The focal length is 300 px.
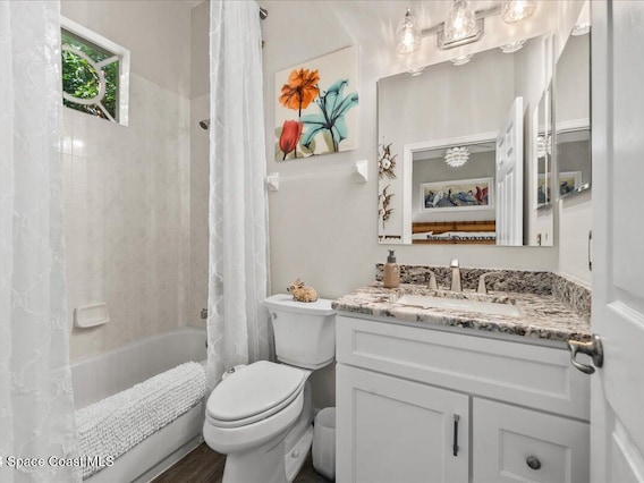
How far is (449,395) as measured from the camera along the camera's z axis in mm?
959

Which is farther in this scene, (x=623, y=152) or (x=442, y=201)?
(x=442, y=201)

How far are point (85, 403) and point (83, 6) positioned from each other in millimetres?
2332

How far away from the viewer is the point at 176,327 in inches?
90.3

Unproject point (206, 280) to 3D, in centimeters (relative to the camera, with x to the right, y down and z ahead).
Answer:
(-89, 30, 230)

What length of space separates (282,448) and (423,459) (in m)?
0.64

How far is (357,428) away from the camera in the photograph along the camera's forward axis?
44.5 inches

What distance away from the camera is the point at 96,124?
1.82 metres

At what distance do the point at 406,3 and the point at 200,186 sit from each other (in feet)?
5.94

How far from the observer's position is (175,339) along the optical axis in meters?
2.24

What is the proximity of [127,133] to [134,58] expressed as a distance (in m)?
0.53

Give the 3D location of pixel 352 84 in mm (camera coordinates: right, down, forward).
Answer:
(172, -896, 1688)

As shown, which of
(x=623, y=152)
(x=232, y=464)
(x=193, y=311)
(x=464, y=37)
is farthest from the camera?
(x=193, y=311)

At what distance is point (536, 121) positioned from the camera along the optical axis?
1282mm

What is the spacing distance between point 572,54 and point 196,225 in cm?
236

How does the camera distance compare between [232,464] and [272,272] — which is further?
[272,272]

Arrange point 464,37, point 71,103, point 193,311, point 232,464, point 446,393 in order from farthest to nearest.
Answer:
point 193,311 > point 71,103 > point 464,37 > point 232,464 > point 446,393

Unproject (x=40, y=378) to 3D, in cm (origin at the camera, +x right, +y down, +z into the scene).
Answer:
(-85, 41, 90)

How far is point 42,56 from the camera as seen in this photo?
936mm

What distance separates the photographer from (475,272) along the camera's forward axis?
1392 millimetres

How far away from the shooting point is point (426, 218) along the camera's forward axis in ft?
4.96

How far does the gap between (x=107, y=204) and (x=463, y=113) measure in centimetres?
212

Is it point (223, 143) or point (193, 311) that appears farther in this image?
point (193, 311)
